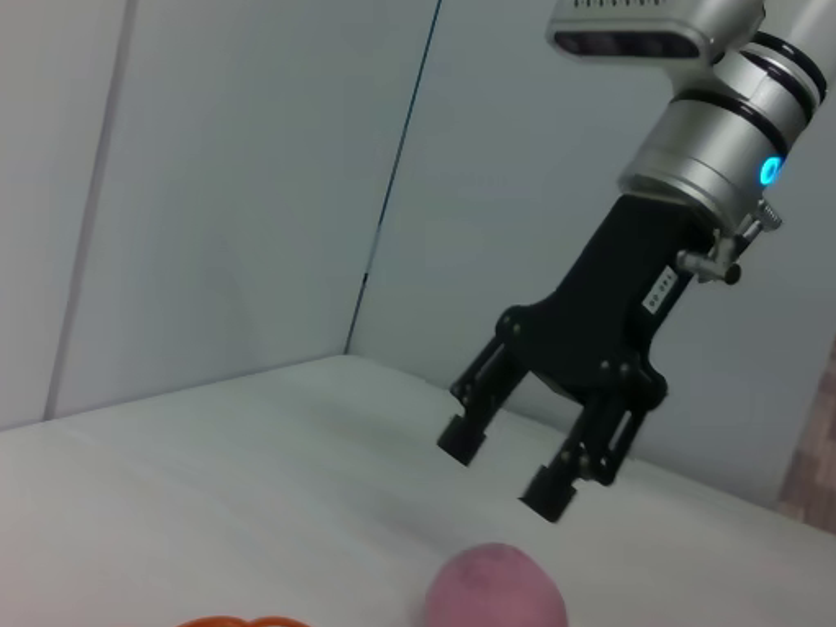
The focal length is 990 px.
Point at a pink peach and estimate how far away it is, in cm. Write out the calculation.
Position in the image: (496, 603)
Endpoints: (426, 599), (561, 599)
Apparent size = 561 − 426 = 135 px
Actual size ≈ 6.0 cm
Depth = focal length × actual size ÷ apparent size = 990 × 6.0 ÷ 135 = 44.0 cm
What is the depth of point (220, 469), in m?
0.60
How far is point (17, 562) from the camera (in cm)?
44.7
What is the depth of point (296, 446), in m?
0.67
